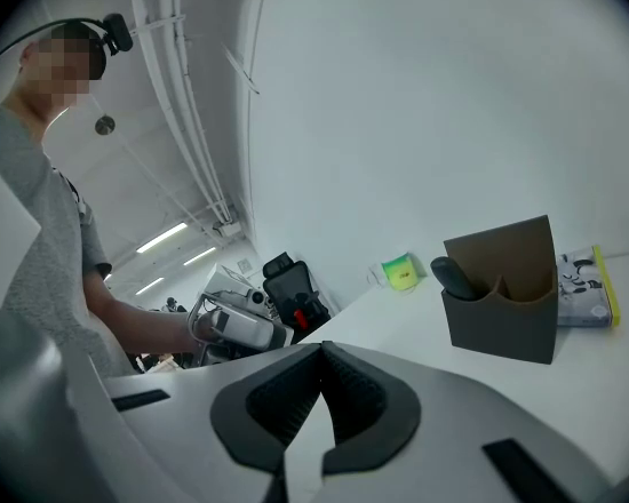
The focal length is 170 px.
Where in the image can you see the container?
(503,312)

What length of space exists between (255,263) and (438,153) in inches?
188.07

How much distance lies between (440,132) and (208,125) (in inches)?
107.29

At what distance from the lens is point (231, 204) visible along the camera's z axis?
4267 millimetres

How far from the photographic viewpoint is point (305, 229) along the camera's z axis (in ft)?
3.975

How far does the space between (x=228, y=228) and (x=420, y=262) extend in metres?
4.828

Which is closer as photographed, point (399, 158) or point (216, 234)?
point (399, 158)

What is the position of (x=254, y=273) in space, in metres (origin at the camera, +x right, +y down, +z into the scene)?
(-1.656, 0.607, 4.616)

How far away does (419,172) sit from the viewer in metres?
0.372

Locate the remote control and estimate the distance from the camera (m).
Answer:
(456, 278), 0.183 m

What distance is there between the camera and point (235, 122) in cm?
157.2

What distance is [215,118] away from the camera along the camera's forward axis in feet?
5.882

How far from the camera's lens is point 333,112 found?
498 mm

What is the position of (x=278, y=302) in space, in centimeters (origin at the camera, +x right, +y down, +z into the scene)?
(-36.5, 51.1, 168.3)

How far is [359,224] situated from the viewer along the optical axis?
68.8 cm

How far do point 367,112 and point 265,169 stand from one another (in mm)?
1131

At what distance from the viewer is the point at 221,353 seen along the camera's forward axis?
7.01 inches

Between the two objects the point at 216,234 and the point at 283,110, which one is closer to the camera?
the point at 283,110

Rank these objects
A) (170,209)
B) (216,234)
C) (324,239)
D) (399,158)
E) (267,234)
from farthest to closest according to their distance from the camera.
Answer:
(216,234) > (170,209) > (267,234) > (324,239) > (399,158)
